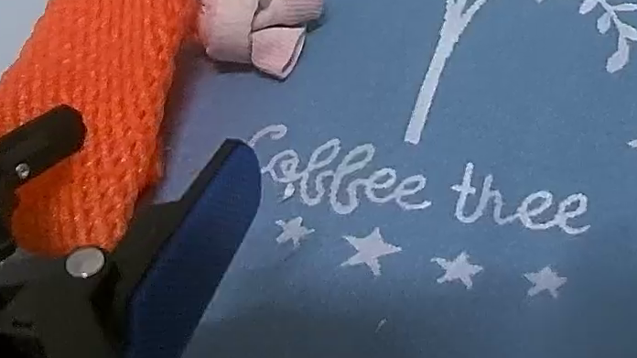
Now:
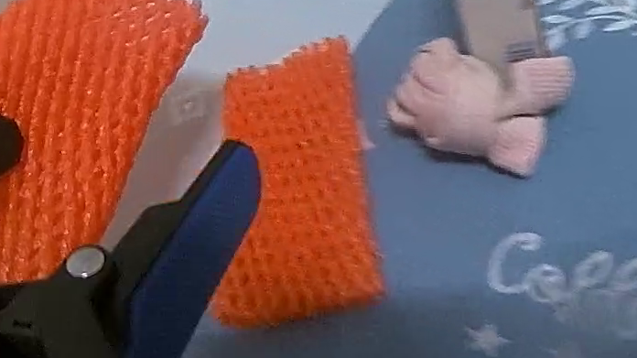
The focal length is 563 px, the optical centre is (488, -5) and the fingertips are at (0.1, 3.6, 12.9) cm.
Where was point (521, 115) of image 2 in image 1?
[277, 25]
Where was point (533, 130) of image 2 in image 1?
[289, 38]
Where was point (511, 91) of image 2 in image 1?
[268, 4]
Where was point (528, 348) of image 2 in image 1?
[264, 221]
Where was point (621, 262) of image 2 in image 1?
[349, 147]
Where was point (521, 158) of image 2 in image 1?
[278, 63]
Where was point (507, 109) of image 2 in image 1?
[263, 19]
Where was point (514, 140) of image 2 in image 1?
[270, 46]
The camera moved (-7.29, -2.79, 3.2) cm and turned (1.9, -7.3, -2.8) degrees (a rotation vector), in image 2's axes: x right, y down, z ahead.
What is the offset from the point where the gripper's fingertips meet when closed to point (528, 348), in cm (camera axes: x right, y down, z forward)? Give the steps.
Same point in image 1: (264, 221)
Lens distortion: too large to triangulate
Depth by eye: about 15.0 cm
Right of the camera: about 1.3 cm
Down from the camera: about 11.0 cm
From the fingertips = (right, down, depth) - fingertips = (1.3, 11.0, 15.0) - (0.1, 3.6, 12.9) = (1.2, 7.4, 2.1) cm
If I closed now, would that point be between the fingertips? no
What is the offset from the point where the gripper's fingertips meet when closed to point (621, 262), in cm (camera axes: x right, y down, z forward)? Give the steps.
Same point in image 1: (349, 147)
Lens distortion: too large to triangulate
Depth by eye: about 16.9 cm
Right of the camera: about 4.5 cm
Down from the camera: about 8.9 cm
From the fingertips = (right, down, depth) - fingertips = (4.5, 8.9, 16.9) - (0.1, 3.6, 12.9) = (4.4, 5.3, 4.0) cm
If I closed now, would that point be between the fingertips? no
